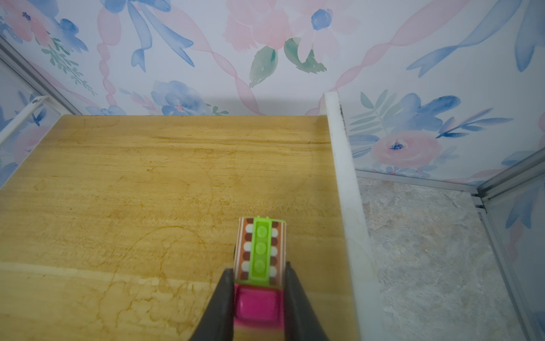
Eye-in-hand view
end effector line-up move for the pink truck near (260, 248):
Right by 0.2 centimetres; up by 1.1 centimetres.
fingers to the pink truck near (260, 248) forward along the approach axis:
0.8 centimetres.
